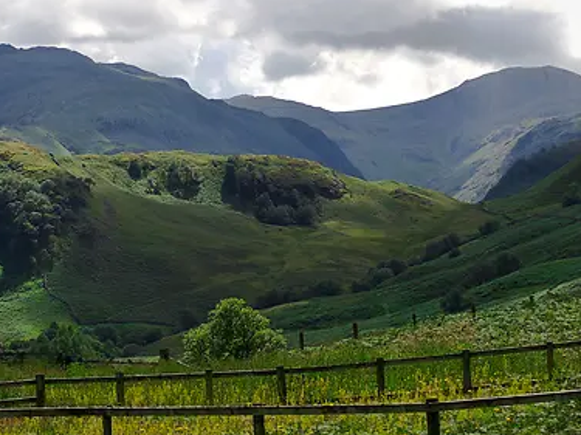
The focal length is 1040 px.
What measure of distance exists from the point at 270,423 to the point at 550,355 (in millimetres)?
11619

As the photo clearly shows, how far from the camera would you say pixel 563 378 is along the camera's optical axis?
28.1m

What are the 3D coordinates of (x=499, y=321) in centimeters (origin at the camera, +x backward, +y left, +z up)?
(-6113, -1180, -591)

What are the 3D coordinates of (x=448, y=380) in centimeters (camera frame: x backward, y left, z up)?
(-3208, -470, -489)

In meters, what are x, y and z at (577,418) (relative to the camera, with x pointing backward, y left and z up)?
(-20.32, -5.33, -3.78)

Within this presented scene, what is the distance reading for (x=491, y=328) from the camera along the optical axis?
56300mm

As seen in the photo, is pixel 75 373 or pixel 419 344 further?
pixel 419 344

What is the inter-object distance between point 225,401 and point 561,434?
46.6ft

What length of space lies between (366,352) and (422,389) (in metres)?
16.5

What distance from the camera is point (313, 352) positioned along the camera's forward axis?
54940mm

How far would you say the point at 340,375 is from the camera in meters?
35.7

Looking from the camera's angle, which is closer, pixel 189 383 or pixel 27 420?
pixel 27 420

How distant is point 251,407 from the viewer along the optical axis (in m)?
18.4

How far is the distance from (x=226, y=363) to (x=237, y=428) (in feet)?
84.8

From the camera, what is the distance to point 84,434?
2178cm

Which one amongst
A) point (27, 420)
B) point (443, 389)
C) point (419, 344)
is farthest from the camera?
point (419, 344)

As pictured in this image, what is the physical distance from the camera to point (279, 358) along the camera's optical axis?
48672 millimetres

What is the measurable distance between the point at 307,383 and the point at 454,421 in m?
13.7

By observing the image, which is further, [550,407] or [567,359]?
[567,359]

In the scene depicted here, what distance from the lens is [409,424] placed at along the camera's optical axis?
21208mm

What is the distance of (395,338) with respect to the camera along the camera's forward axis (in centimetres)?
6716

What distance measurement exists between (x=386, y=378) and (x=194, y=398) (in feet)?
22.6

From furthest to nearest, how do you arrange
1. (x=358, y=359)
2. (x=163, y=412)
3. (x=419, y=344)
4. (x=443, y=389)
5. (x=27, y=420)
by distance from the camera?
(x=419, y=344)
(x=358, y=359)
(x=443, y=389)
(x=27, y=420)
(x=163, y=412)
